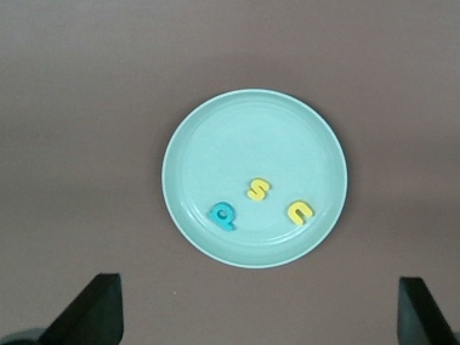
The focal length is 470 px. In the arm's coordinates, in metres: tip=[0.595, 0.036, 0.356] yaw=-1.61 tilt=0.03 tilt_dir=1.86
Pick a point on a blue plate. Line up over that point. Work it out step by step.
Blue plate: at (248, 135)
Spot straight below the gripper: (290, 130)
Error right in the image ≈ -0.047 m
Error up in the image ≈ -0.005 m
Image right, in the arm's axes = (cos(yaw), sin(yaw)) = (cos(-1.61), sin(-1.61)) = (-0.039, -0.999)
Image up, in the arm's axes = (-sin(yaw), cos(yaw)) = (0.999, -0.039)
Move = error right × image right + error up × image up = -0.047 × (-0.039, -0.999) + (-0.005) × (0.999, -0.039) = (-0.003, 0.047) m
Target = tip + move = (0.595, 0.036) + (-0.003, 0.047) = (0.592, 0.083) m
Length of the move = √((-0.003)² + 0.047²) = 0.047 m
Already lined up (within 0.02 m)? 0.047 ≥ 0.02, so no
